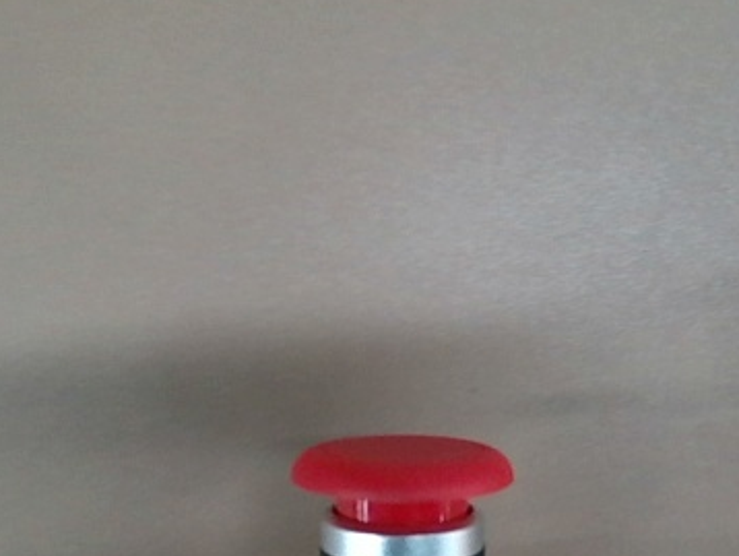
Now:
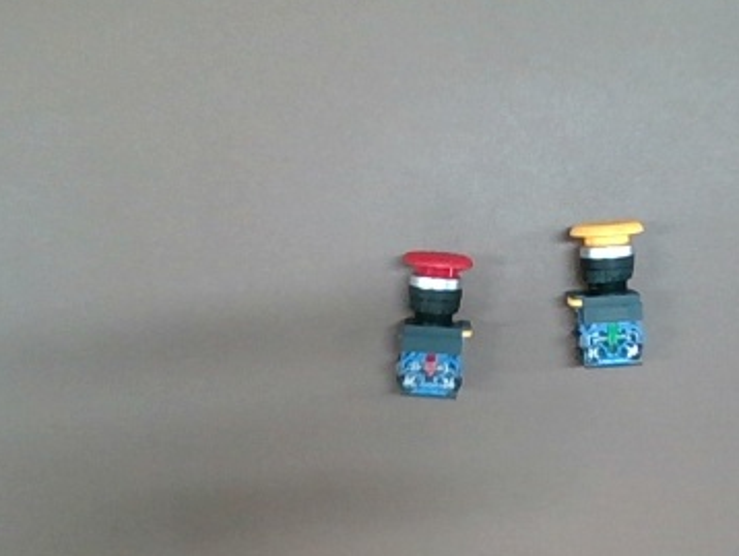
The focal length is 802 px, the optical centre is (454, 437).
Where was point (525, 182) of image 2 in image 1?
[720, 158]
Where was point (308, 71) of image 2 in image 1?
out of view
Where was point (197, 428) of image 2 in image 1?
out of view
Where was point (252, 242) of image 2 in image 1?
[113, 332]
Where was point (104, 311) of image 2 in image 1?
out of view
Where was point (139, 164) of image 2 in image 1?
out of view
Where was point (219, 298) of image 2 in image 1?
[50, 459]
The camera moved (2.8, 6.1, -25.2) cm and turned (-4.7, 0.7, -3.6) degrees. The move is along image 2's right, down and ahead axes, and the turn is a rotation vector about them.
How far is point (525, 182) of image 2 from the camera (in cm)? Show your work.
Same point in image 1: (720, 158)
Lens distortion: small
With the camera's turn undone = (720, 158) rotated by (4.7, -0.7, 3.6) degrees = (737, 101)
Shift in x = 737 − 525 = 212 px
Pixels from centre = 737 − 454 = 283 px
Depth = (focal length × move right − pixels from centre × move ahead) ÷ shift = (802 × 2.8 − 283 × (-25.2)) ÷ 212 = (2245.6 − (-7131.6)) ÷ 212 = 9377.2 ÷ 212 = 44.2 cm
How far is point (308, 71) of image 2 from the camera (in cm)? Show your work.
Same point in image 1: out of view, so can't triangulate
Estimated depth ≈ 42.4 cm
